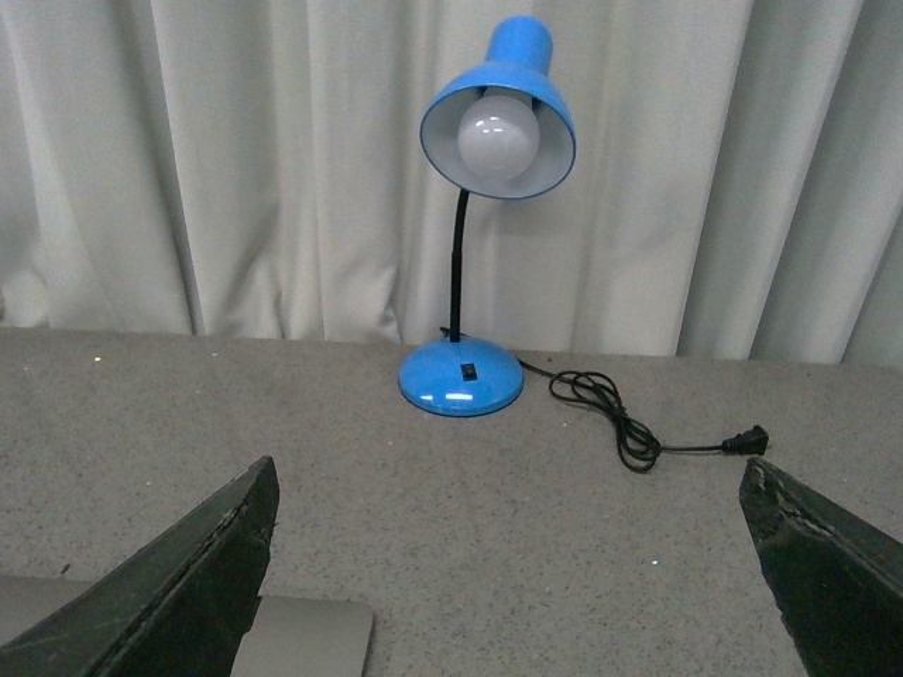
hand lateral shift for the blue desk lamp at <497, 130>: 2 cm right
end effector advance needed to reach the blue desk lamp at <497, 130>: 33 cm
